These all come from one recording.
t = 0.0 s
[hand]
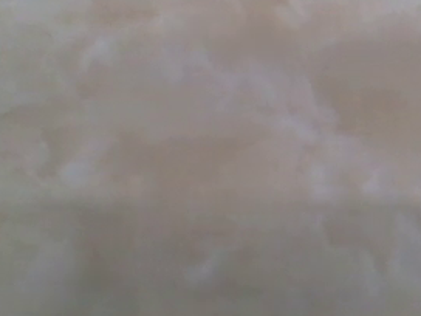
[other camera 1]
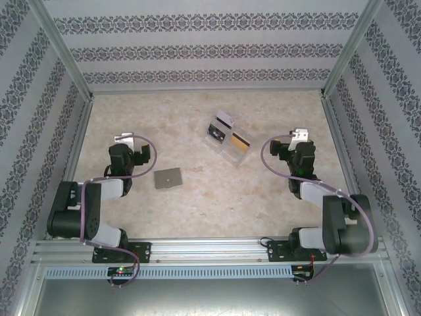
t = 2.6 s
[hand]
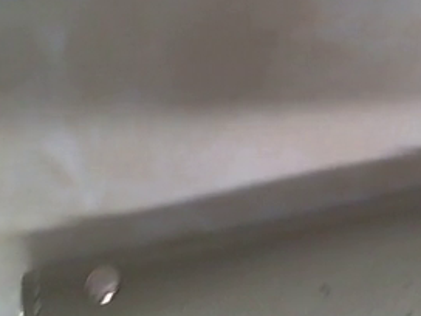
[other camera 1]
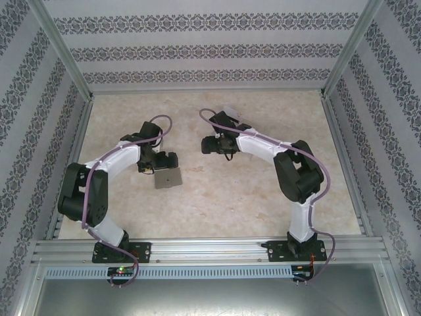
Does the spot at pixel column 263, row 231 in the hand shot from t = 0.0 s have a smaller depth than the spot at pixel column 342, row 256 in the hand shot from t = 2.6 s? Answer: no
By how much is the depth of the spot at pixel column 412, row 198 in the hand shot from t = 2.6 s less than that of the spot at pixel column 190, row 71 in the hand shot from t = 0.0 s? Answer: 10.6 cm
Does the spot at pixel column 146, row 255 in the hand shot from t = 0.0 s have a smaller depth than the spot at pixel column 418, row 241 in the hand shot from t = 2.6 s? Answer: no
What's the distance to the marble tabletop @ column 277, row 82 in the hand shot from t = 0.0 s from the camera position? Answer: 23.1 cm
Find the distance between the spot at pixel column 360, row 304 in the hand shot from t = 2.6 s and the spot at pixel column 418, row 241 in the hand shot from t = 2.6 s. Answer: 1.8 cm
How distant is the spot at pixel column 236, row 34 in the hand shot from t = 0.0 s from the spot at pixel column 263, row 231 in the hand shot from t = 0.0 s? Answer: 9.0 cm
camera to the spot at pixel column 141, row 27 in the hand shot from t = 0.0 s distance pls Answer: 25.6 cm
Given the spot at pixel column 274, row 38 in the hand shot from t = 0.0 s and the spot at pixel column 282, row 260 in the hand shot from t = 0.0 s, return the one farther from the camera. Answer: the spot at pixel column 274, row 38 in the hand shot from t = 0.0 s
